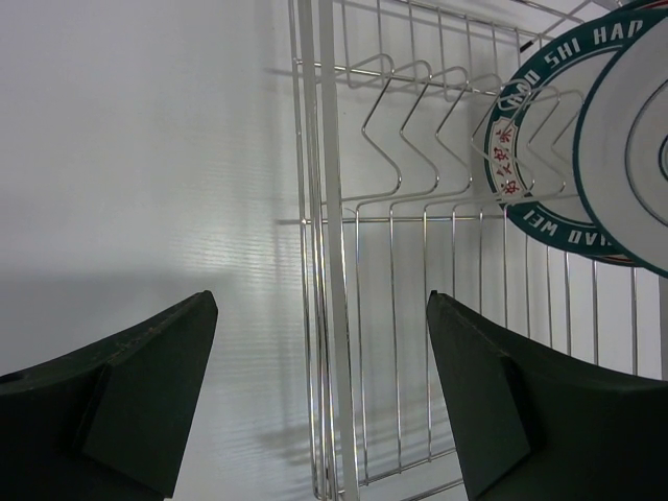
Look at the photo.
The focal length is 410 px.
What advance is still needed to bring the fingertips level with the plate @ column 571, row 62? Around 24.1 centimeters to go.
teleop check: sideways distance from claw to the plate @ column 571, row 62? Just about 19.6 centimeters right.
